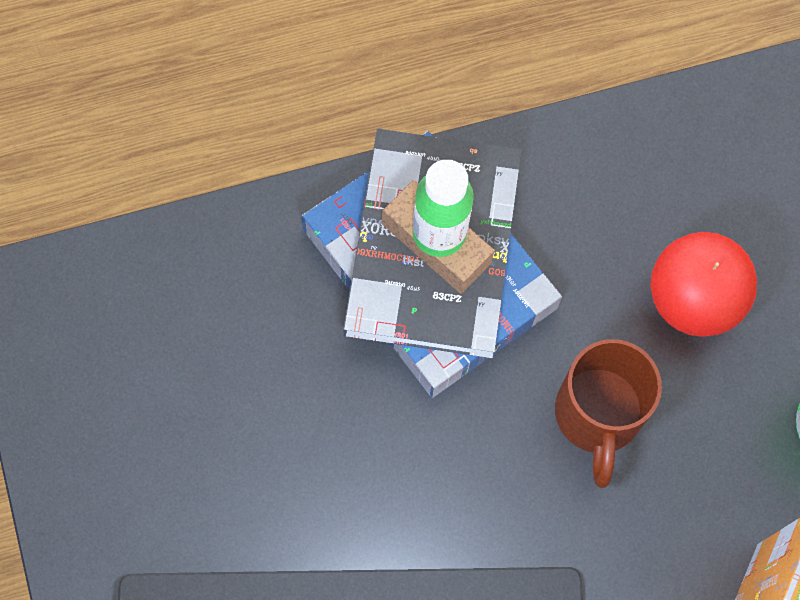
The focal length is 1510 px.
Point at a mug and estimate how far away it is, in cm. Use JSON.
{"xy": [608, 398], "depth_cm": 122.4}
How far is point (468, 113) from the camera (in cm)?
229.8
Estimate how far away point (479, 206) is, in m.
1.221
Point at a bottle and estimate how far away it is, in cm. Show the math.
Pixel: (442, 209)
Opposite edges: (415, 204), (470, 212)
Size in the image = √((470 − 415)² + (212 − 204)²) = 56 px
Real size ≈ 4.1 cm
Distance = focal length × real size ÷ size in the image = 1510 × 4.1 ÷ 56 = 110.6 cm
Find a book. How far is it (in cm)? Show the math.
Pixel: (402, 278)
Opposite edges: (417, 346), (448, 139)
Size in the image = √((448 − 417)² + (346 − 139)²) = 209 px
Real size ≈ 17.6 cm
Distance = focal length × real size ÷ size in the image = 1510 × 17.6 ÷ 209 = 127.2 cm
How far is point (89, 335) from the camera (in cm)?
123.3
